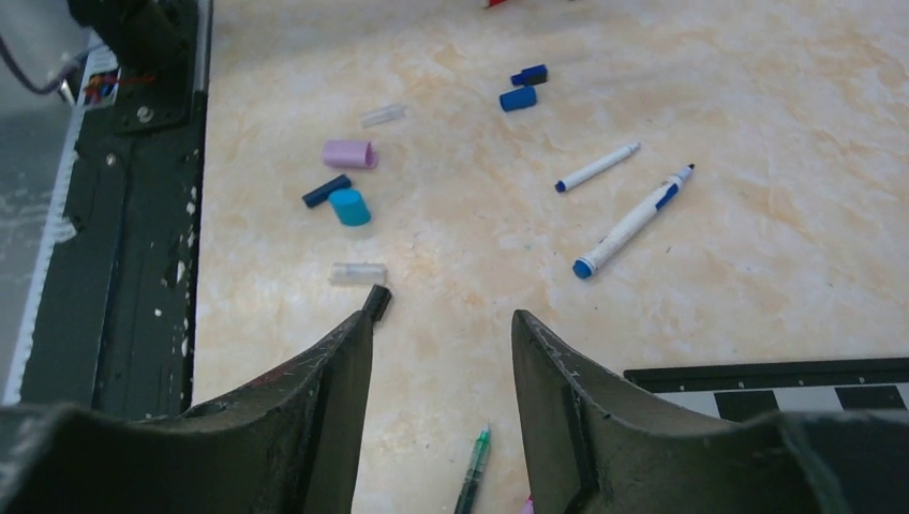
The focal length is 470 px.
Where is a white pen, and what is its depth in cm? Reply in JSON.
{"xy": [585, 267], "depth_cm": 33.3}
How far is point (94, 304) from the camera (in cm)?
35.3
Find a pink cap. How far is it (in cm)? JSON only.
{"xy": [345, 154], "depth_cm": 38.9}
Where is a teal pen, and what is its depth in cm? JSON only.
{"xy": [481, 449], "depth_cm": 28.7}
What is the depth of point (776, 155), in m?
0.380
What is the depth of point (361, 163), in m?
0.389
